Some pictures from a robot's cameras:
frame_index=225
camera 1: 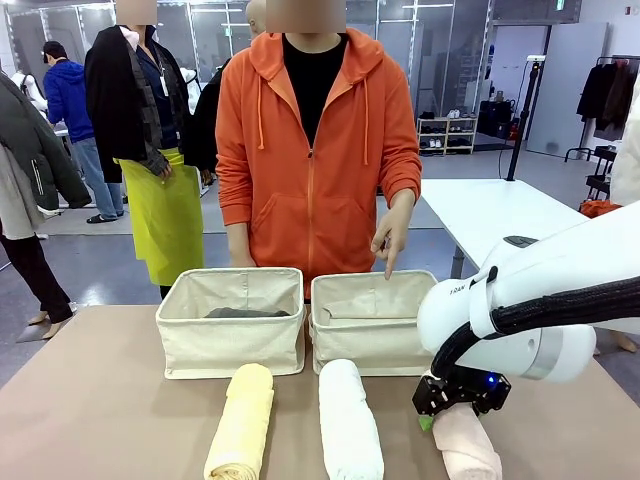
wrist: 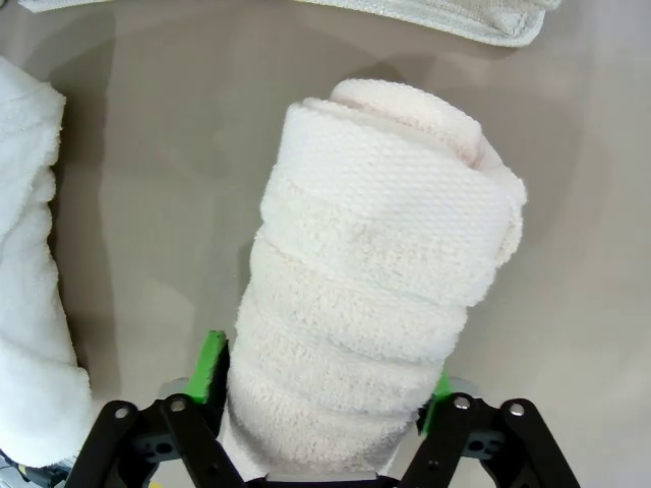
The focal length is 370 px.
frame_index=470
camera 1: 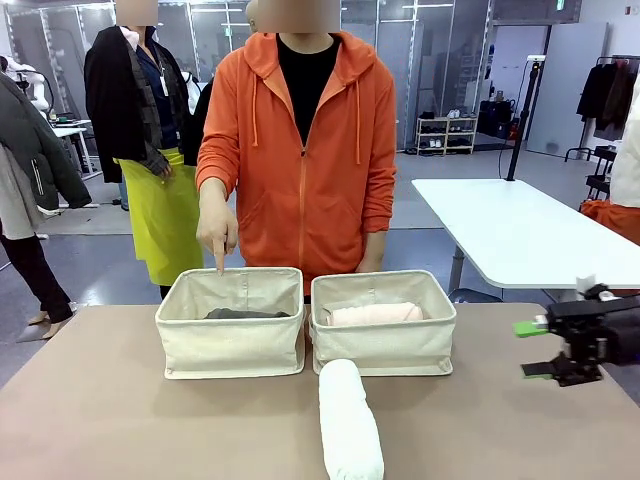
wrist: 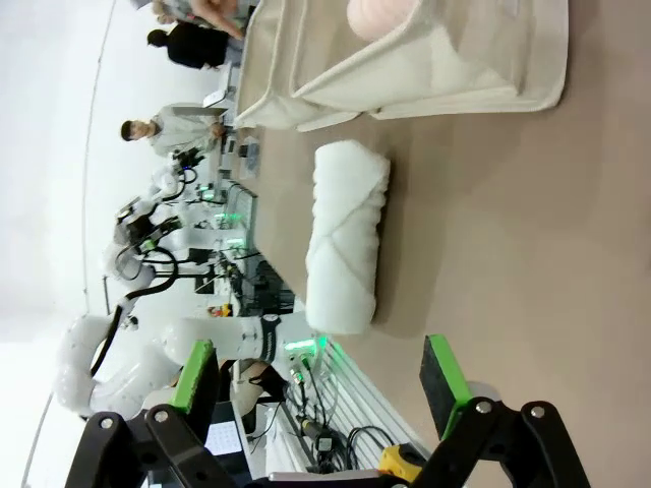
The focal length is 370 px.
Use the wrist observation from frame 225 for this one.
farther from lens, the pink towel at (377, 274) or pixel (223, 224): pixel (223, 224)
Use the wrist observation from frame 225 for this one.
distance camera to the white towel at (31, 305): 132 millimetres
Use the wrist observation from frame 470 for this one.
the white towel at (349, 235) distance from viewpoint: 386 millimetres
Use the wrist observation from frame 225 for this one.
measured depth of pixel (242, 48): 135 millimetres
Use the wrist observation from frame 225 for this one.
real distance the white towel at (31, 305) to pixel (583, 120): 266 millimetres
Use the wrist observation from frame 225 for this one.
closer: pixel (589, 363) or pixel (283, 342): pixel (283, 342)
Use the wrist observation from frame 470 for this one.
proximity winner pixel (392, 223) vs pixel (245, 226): pixel (392, 223)
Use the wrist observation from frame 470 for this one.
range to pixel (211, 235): 1893 millimetres
